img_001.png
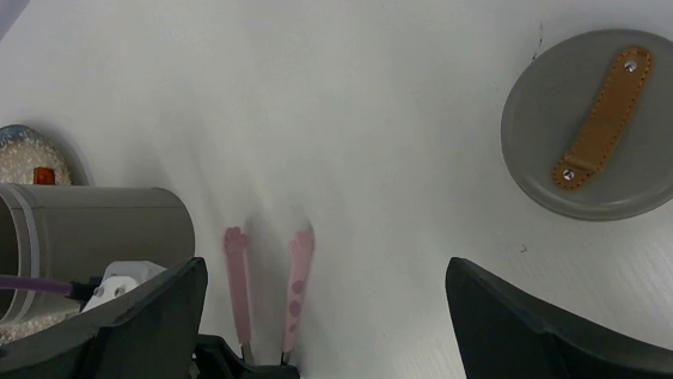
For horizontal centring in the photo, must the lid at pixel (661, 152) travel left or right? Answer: Left.
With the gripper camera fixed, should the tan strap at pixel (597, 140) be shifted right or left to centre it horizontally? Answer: Left.
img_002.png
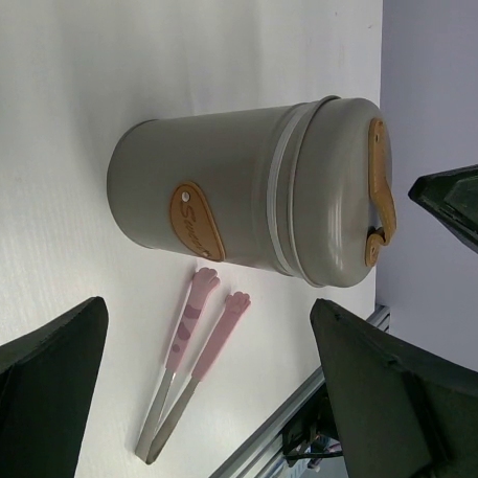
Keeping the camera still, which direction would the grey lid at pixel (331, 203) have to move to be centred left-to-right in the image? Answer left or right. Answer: Left.
